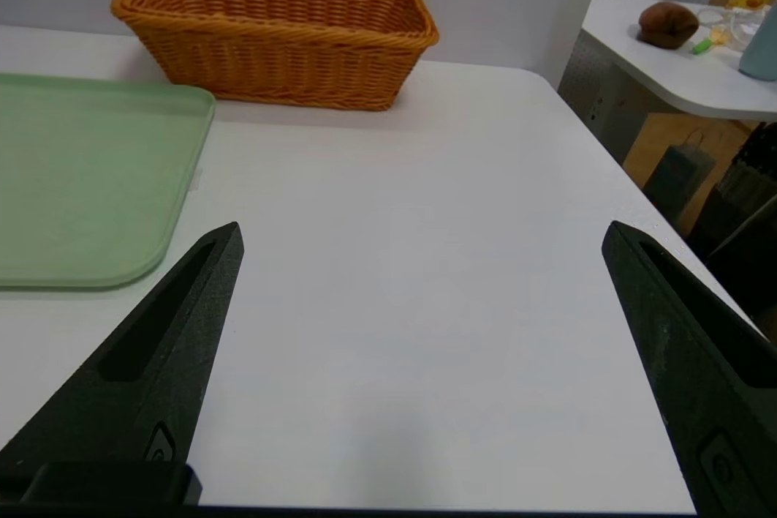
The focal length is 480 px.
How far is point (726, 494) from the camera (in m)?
0.07
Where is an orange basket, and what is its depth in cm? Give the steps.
Position in the image: (281, 57)
Opposite edges: (149, 51), (425, 51)
Size in pixels = 425 - 149 = 276 px
Real size ≈ 25.3 cm
Depth = focal length · real size / size in pixels = 480 · 25.3 / 276 = 44.0 cm
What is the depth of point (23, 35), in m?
0.54
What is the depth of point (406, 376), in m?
0.26
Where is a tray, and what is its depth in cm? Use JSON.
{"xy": [33, 181], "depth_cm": 34.4}
